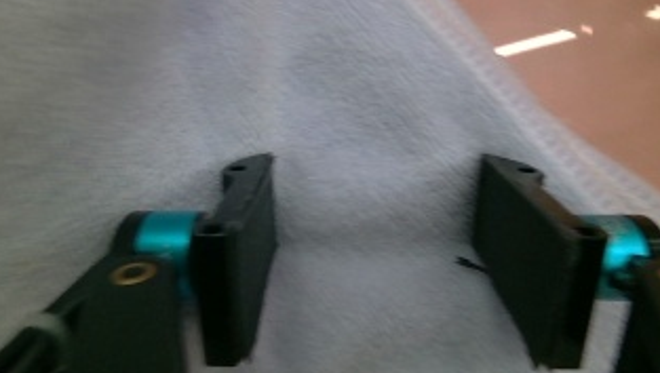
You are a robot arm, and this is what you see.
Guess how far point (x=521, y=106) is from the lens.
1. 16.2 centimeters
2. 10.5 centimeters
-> 2. 10.5 centimeters
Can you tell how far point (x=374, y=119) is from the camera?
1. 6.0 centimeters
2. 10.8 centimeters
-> 2. 10.8 centimeters
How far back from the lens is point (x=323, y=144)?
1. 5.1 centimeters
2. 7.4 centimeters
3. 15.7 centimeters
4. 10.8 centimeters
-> 4. 10.8 centimeters
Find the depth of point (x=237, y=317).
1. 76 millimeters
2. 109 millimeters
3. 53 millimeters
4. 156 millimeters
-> 1. 76 millimeters
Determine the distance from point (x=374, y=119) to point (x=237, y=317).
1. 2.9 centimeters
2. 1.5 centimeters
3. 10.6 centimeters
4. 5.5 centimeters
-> 4. 5.5 centimeters
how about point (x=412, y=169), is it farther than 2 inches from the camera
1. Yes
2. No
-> 1. Yes
